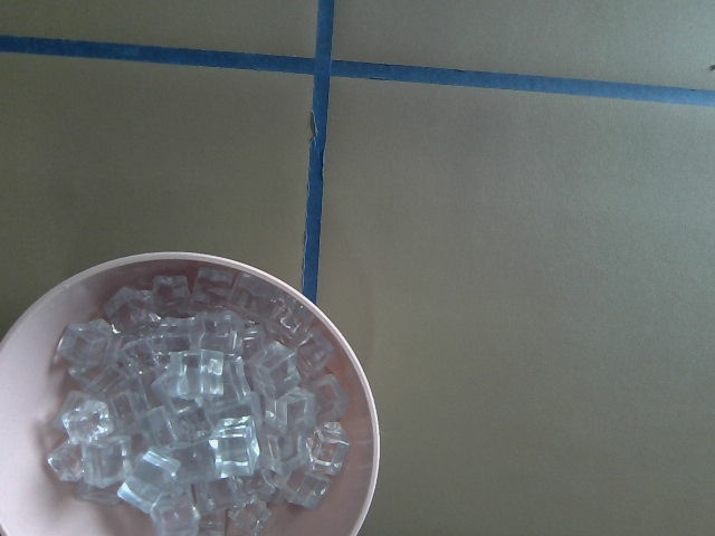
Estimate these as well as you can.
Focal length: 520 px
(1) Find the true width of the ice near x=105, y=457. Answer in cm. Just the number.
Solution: 2.6
